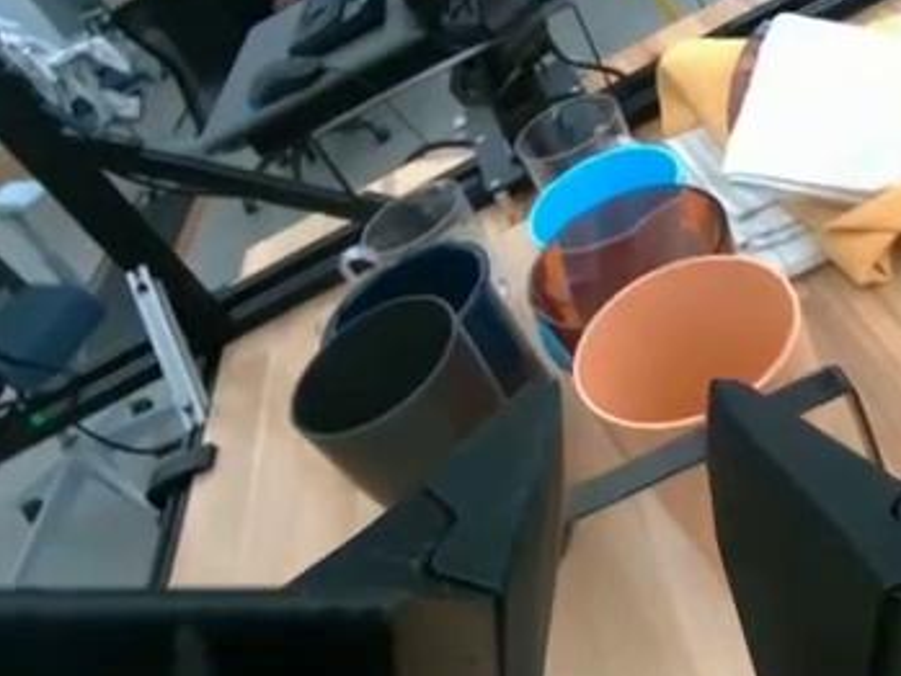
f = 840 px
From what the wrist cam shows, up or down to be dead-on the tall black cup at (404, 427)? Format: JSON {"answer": "down"}
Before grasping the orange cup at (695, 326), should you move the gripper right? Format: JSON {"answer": true}
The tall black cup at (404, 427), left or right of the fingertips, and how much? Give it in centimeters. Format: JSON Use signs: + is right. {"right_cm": -6.9}
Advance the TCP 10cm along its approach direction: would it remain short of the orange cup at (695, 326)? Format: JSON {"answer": true}
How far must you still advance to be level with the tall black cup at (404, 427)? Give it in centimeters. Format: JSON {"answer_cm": 17.1}
